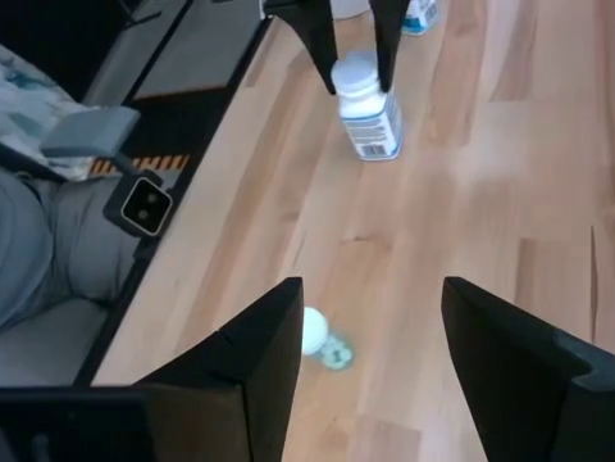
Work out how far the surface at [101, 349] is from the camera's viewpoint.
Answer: Roughly 38.0 centimeters from the viewpoint.
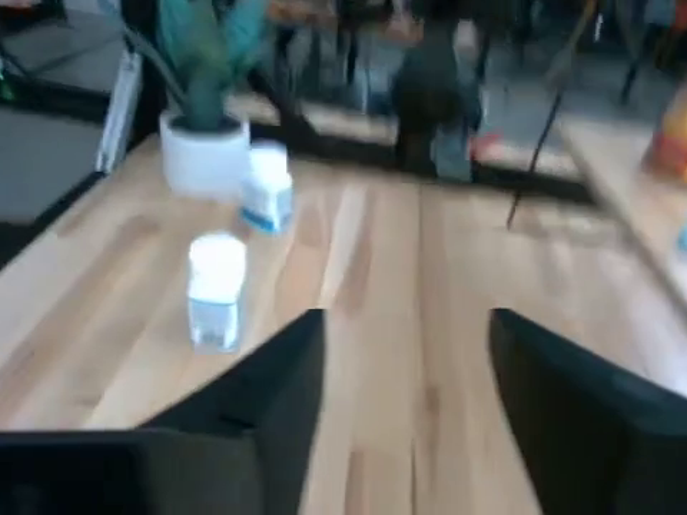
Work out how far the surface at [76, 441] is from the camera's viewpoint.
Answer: Roughly 3.6 centimeters from the viewpoint.
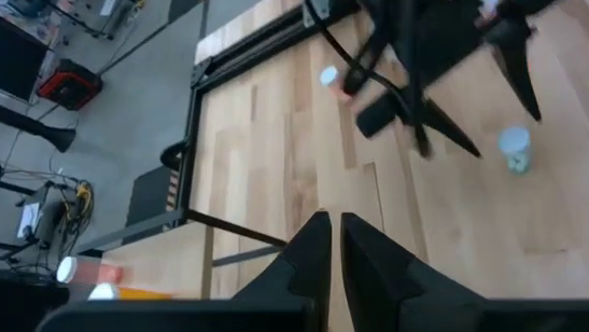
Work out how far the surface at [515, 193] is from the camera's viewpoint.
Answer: Roughly 33.9 centimeters from the viewpoint.
